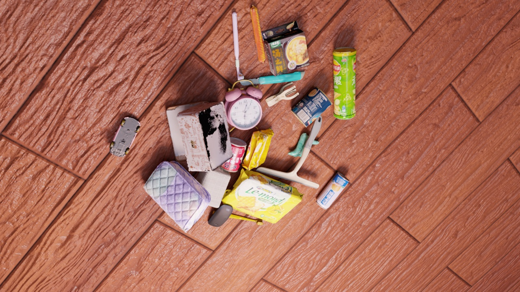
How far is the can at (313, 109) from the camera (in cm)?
116.4
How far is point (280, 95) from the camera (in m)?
1.111
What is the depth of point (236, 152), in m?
1.132
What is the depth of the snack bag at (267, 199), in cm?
123.3
